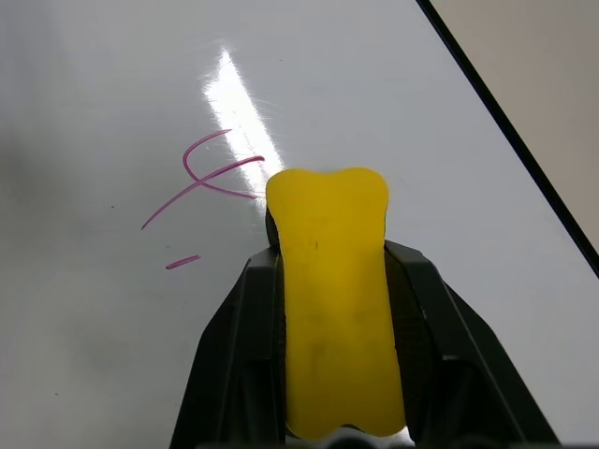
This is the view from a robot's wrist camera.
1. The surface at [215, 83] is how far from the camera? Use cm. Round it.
13
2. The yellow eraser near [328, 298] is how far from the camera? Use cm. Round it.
8
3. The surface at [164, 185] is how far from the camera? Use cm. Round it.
12
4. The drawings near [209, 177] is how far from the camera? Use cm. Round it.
12
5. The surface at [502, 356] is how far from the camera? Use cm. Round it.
6
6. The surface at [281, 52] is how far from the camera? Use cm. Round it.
13
